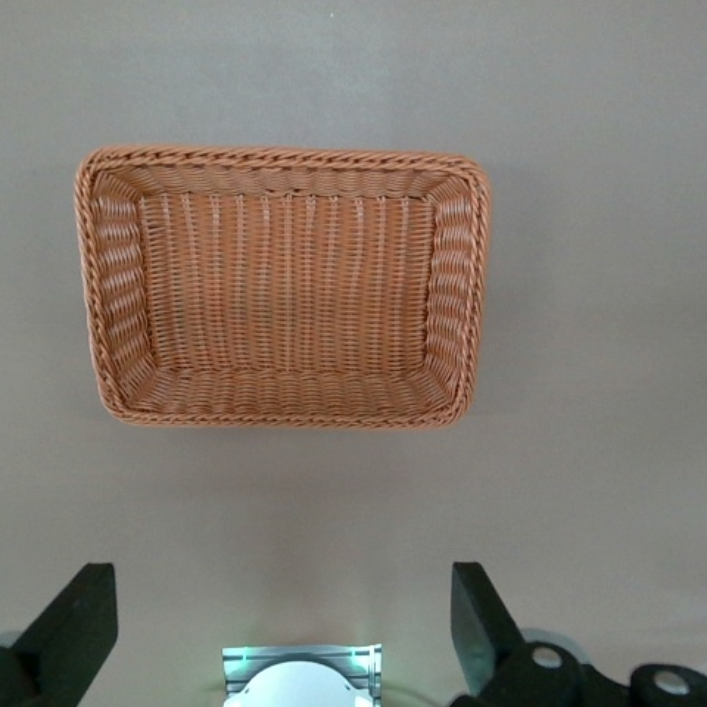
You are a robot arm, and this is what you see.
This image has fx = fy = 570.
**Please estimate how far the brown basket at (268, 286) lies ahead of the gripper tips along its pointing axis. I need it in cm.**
39.3 cm.

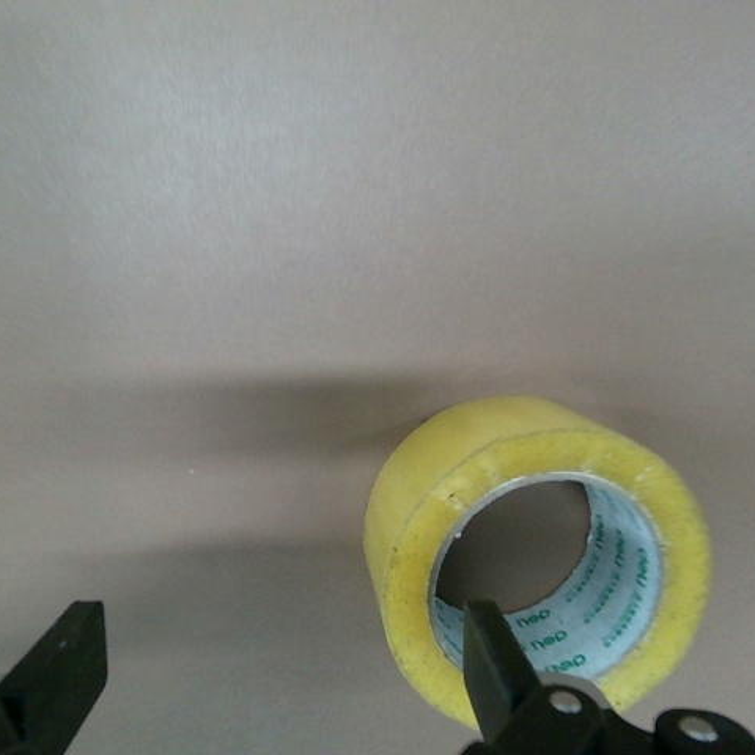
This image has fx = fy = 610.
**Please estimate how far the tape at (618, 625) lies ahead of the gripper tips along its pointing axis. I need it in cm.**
4.4 cm.

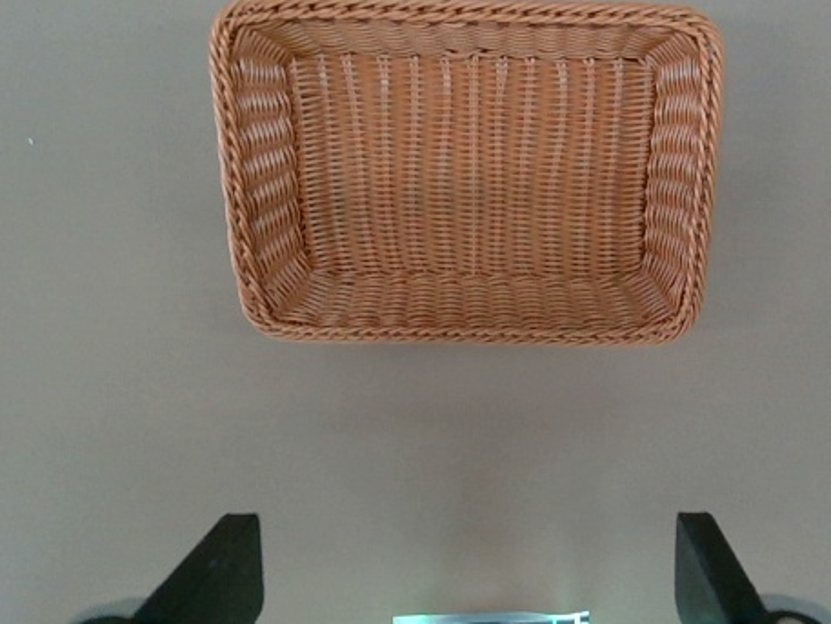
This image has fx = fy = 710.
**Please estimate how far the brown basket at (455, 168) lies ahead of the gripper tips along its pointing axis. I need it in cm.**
39.2 cm.

